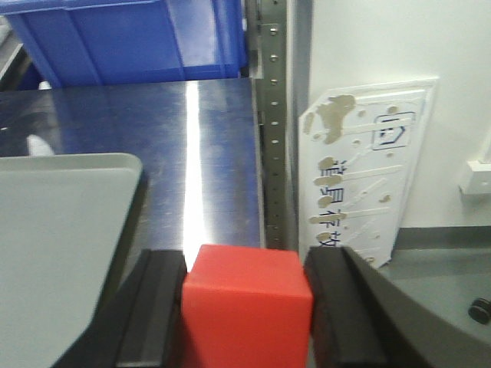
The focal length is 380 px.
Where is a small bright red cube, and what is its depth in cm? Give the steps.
Position in the image: (246, 306)
Edge pixels: (181, 306), (312, 307)
Apparent span = √((312 − 181)² + (307 − 306)²) = 131 px
Real span ≈ 3.3 cm
Depth = focal length × real span / apparent span = 380 × 3.3 / 131 = 9.6 cm
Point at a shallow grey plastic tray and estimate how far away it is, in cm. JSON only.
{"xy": [61, 230], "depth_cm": 36.8}
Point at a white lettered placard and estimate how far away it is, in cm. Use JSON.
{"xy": [367, 169], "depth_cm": 96.0}
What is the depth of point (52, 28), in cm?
54.4
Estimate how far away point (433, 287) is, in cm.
114.6
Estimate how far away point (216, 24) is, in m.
0.556
